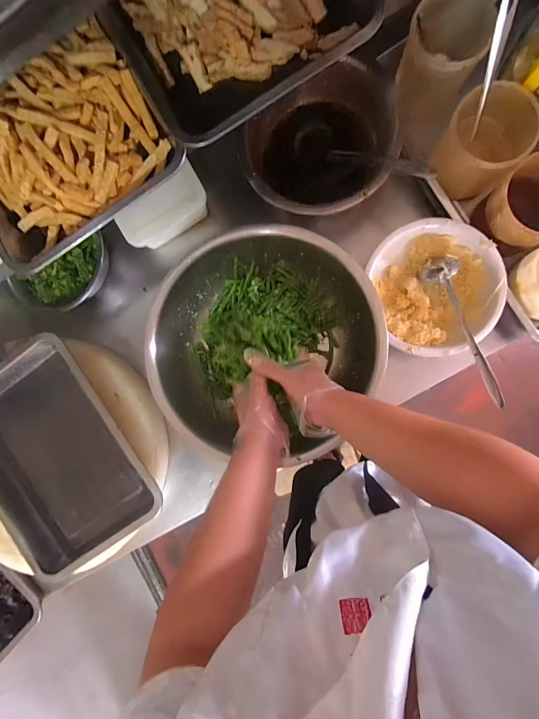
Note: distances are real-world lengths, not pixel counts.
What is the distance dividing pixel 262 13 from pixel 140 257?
1.581 feet

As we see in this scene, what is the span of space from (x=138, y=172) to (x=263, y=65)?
212 mm

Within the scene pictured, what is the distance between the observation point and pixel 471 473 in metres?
0.324

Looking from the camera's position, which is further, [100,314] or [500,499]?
[100,314]

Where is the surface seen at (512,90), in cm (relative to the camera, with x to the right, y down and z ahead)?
(38.5, -42.6, 53.0)

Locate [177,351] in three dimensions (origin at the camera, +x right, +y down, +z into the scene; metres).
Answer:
(-0.175, -0.014, 0.637)

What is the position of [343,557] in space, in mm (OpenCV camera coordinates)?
(67, 182, 304)

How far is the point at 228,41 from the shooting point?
41.3 centimetres

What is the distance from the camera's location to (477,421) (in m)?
1.507

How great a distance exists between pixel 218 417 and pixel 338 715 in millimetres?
482

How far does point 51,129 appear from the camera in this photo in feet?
1.430

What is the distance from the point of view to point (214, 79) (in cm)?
44.4

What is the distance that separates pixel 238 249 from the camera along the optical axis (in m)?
0.649

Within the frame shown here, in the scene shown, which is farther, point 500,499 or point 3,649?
point 3,649

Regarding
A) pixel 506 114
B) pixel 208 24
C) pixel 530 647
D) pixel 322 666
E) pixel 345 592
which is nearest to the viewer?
pixel 530 647

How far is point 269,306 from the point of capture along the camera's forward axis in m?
0.591

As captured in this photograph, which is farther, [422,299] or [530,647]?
[422,299]

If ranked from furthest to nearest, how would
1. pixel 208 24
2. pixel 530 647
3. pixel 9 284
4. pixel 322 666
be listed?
pixel 9 284, pixel 208 24, pixel 322 666, pixel 530 647

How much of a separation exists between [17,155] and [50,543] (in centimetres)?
69.8

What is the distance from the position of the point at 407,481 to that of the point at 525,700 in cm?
23.2

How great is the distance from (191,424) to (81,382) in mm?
217

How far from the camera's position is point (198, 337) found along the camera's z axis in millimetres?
670

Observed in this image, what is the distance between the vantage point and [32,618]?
2.401 ft
